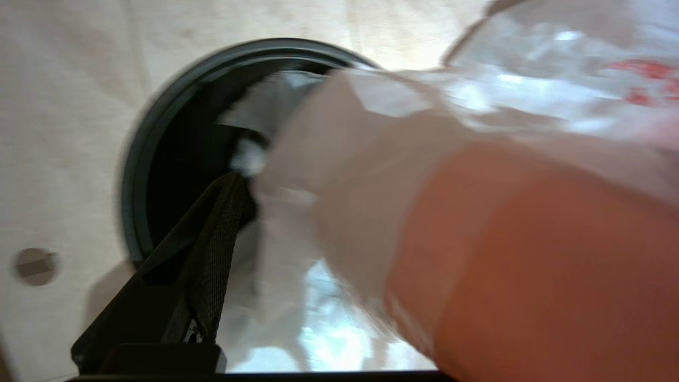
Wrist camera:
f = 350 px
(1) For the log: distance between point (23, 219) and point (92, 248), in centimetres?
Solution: 10.2 cm
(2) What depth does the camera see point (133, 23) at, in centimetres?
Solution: 47.2 cm
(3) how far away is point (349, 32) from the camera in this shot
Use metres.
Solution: 0.504 m
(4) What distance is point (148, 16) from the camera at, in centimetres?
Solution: 47.2 cm
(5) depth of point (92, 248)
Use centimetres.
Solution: 52.9 cm
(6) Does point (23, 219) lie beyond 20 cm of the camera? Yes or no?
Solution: yes
